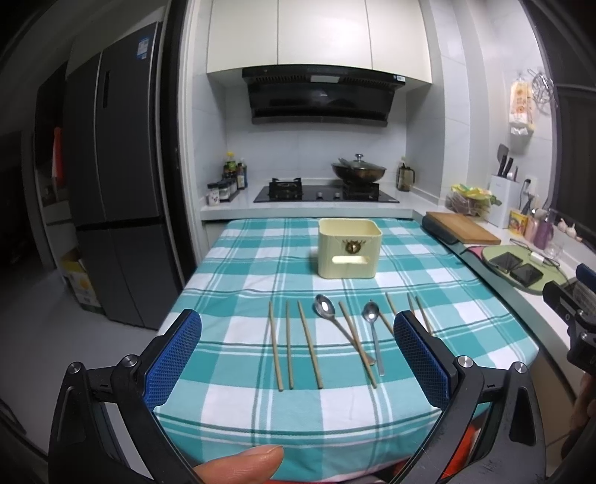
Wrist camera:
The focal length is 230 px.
closest to lens, the surface at 279,206 or the surface at 367,426: The surface at 367,426.
closest between the surface at 393,299 and the surface at 125,245: The surface at 393,299.
the surface at 353,250 depth: 55.9 centimetres.
depth of the surface at 354,195: 121.4 centimetres.
